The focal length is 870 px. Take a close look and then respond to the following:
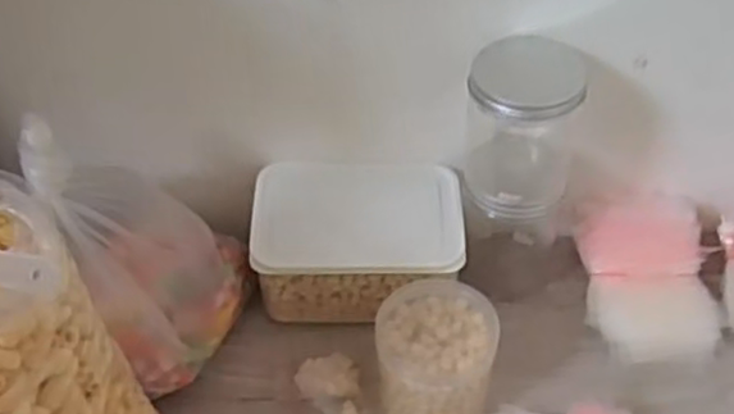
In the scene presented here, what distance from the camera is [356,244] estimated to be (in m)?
0.760

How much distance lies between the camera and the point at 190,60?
759 millimetres

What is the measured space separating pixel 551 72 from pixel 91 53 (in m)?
0.385

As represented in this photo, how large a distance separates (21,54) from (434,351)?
16.91 inches

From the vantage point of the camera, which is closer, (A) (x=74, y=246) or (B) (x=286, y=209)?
(A) (x=74, y=246)

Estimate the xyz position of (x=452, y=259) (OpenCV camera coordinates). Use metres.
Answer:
(0.072, 0.045, 0.747)

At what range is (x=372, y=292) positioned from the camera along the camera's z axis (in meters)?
0.764

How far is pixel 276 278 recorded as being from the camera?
765mm

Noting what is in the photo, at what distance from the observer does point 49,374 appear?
1.579ft

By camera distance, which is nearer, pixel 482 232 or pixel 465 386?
pixel 465 386

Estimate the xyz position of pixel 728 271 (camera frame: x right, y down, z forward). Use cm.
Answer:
(32.1, 5.8, 79.9)

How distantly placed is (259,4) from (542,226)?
30.7cm

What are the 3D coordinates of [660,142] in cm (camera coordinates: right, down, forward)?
(26.1, -5.6, 80.2)

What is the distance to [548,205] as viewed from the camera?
30.11 inches

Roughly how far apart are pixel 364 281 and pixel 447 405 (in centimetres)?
13.2

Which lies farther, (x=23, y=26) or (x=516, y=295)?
(x=516, y=295)

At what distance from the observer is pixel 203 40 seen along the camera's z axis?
0.745 meters

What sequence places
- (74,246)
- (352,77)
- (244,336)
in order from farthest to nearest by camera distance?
(244,336) → (352,77) → (74,246)

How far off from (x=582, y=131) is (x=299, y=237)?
0.839ft

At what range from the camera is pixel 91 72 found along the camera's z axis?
756mm

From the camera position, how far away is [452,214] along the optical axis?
0.775 m

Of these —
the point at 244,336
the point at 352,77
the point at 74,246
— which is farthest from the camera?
the point at 244,336

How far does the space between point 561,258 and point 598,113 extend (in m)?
0.144
